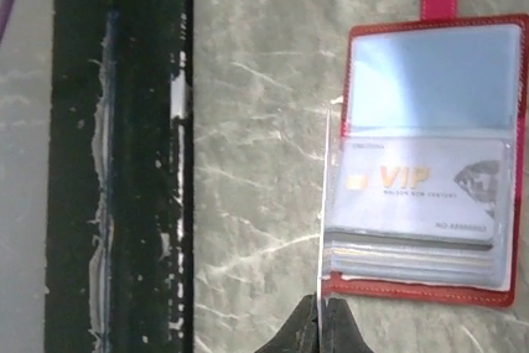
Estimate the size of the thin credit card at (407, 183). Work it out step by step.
True span ≈ 9.0 cm
Edge pixels: (338, 177), (507, 194)
Span in the image = √((507 − 338)² + (194 − 177)²) = 170 px
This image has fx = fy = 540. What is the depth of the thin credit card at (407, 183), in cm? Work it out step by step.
Distance = focal length × true span / span in the image = 540 × 9.0 / 170 = 28.6 cm
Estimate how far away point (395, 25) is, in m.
0.31
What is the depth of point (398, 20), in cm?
32.0
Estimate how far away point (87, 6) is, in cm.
40.1
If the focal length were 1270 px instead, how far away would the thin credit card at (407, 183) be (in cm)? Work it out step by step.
Distance = focal length × true span / span in the image = 1270 × 9.0 / 170 = 67.2 cm
